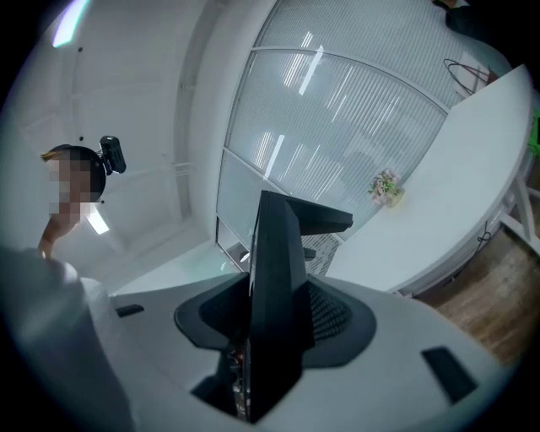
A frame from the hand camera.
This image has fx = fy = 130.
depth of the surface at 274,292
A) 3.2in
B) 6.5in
A
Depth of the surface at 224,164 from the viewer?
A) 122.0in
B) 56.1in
B
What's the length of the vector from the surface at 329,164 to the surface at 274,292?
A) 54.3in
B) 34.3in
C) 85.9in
B
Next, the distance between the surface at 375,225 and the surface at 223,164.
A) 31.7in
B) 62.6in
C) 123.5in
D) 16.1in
B
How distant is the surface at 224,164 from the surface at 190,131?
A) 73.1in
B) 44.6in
B
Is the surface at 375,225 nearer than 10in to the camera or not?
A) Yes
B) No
B
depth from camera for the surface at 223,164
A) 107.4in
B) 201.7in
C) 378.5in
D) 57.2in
D
